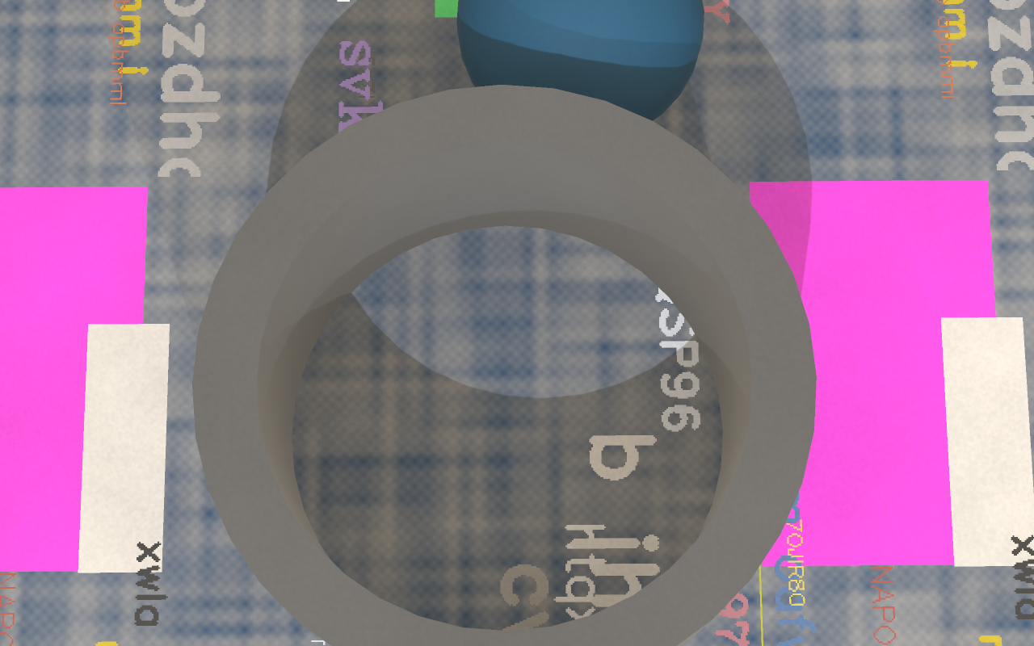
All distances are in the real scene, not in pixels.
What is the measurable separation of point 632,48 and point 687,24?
0.013m

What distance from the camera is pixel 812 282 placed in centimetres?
36.5

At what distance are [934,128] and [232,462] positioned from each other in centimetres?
14.6

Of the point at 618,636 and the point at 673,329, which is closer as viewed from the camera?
the point at 618,636

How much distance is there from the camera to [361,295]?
36.5 cm

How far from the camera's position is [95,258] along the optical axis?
0.367m

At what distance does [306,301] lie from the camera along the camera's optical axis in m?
0.340

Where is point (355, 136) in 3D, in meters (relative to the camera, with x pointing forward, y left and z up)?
(0.321, 0.026, 0.029)

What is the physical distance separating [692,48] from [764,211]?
1.50 inches

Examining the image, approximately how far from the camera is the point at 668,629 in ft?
0.997

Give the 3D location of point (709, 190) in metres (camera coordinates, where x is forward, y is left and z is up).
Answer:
(0.319, -0.030, 0.021)

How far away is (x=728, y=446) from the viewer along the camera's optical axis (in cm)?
34.6

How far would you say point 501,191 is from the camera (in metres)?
0.346

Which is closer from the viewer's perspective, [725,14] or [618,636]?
[618,636]

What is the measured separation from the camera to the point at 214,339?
31.4 centimetres

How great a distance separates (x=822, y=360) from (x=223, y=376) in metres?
0.111

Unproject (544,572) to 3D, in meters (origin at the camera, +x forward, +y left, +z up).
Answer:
(0.354, -0.005, -0.043)

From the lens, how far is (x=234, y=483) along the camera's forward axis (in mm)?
309

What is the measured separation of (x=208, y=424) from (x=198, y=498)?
4.9 centimetres

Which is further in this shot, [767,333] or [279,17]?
[279,17]
